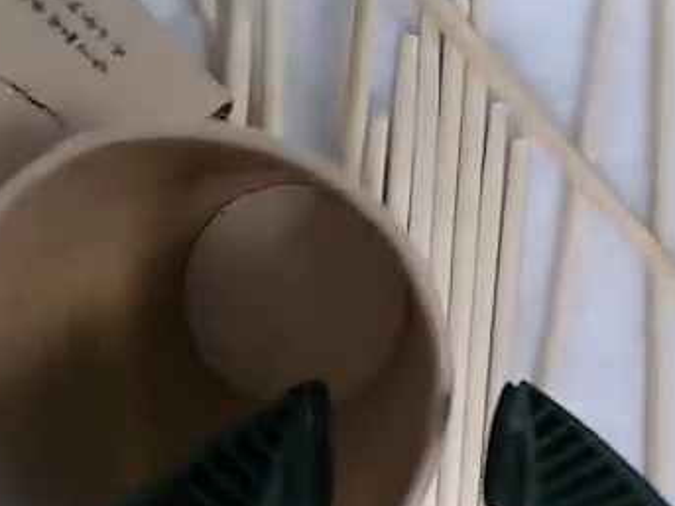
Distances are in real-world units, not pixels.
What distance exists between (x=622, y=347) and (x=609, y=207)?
0.035 meters

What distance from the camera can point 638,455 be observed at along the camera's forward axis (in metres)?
0.223

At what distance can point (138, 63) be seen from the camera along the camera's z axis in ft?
0.620

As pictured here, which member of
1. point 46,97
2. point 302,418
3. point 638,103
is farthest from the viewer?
point 638,103

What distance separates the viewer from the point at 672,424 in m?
0.221

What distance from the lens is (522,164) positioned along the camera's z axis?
8.63 inches

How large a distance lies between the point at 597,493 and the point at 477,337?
0.112 m

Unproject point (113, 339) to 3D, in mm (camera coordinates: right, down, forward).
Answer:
(-48, 18, 191)

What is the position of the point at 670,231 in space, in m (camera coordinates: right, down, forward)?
(0.082, -0.005, 0.219)

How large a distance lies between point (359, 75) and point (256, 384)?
0.081m

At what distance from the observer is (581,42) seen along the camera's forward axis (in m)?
0.221

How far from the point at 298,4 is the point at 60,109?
0.073m

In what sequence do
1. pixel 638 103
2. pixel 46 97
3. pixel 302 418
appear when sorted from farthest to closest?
pixel 638 103 → pixel 46 97 → pixel 302 418

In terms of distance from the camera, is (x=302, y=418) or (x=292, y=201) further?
(x=292, y=201)

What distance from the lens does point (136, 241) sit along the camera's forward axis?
0.193 m

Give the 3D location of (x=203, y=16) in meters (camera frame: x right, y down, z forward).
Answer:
(-0.033, -0.058, 0.224)

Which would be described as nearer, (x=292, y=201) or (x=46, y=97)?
(x=46, y=97)

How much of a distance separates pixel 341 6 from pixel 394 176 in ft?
0.145

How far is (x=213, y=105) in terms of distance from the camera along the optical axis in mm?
201

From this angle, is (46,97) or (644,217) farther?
(644,217)

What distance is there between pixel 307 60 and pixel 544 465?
0.138m

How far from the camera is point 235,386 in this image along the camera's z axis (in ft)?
0.735

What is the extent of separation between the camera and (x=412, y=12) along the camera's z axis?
0.223 meters
